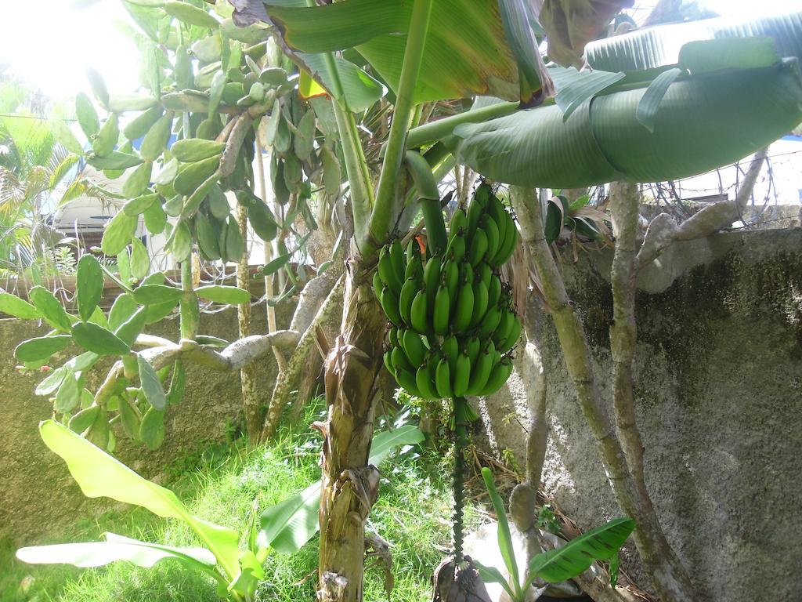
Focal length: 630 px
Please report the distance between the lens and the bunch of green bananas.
1.77 m

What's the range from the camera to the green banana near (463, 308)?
1.76 m

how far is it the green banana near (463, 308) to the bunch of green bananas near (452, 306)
0.03 m

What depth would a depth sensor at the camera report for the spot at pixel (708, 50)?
1.48 m

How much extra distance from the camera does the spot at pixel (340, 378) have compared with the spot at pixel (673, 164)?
0.39 m

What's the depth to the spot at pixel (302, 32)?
1.66 m

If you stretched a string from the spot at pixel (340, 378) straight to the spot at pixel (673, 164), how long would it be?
1.14 m

